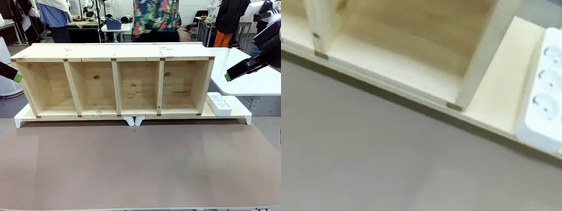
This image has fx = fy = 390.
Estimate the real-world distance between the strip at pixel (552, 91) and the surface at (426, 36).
About 18.7 centimeters
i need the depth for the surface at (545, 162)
About 55.1 centimeters
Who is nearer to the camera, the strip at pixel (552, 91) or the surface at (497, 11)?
The surface at (497, 11)
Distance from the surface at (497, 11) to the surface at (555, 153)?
About 26.2 centimeters
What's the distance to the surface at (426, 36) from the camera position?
About 53.5 centimeters
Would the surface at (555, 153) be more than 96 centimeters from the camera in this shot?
No
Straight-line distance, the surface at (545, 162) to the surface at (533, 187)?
About 4.4 centimeters
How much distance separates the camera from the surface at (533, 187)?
About 53.3 centimeters
